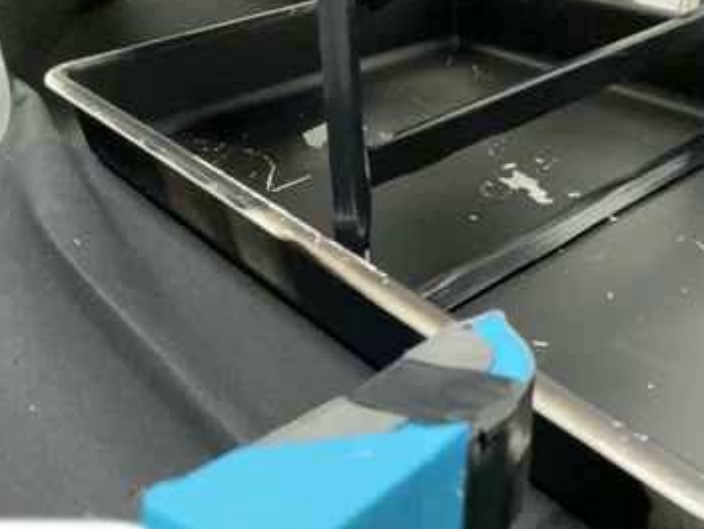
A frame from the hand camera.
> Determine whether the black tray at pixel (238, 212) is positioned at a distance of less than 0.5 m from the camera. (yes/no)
Yes.
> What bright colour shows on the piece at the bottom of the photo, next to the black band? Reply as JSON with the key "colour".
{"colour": "blue"}
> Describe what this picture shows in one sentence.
A shallow black tray with worn, shiny edges and pale marks inside sits on dark cloth, with black bars over it and part of a brightly coloured piece in front.
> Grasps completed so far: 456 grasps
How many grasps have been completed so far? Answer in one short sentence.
456 grasps have been completed so far.
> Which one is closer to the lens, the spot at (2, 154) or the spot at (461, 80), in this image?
Looking at the spot at (2, 154) and the spot at (461, 80), what sits nearer the lens is the spot at (2, 154).
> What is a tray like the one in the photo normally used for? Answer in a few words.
Holding or carrying things
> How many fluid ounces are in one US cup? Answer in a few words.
8 fluid ounces
